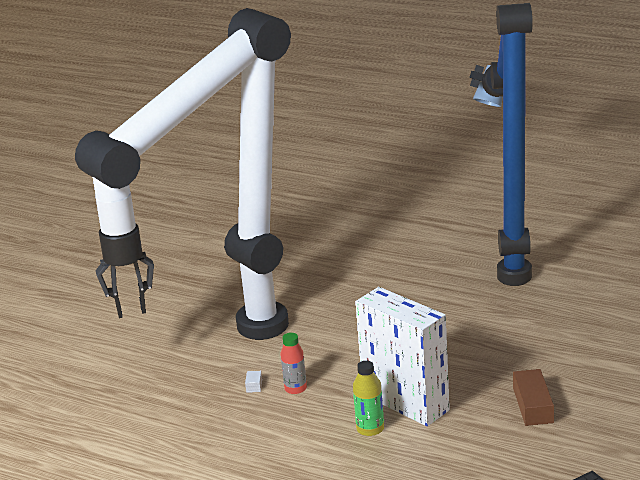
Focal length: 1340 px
Prompt: distance camera the bottle at [368, 400]
(Unit: m)
Response: I'd say 2.46 m.

Prompt: I want to know how far the bottle at [368, 400] is from the box at [405, 353]. (Unit: m)
Response: Just about 0.11 m.

Prompt: How far off is the block at [533, 397] from the point at [245, 227] (m)?
Response: About 0.67 m.

Prompt: Measure how far the point at [16, 438] and the point at [589, 476] are from each other. (Unit: m)
Response: Approximately 1.08 m.

Prompt: Please compute the straight-line distance between the point at [245, 324] and the point at [498, 103]. (Unit: m)
Response: approx 0.79 m

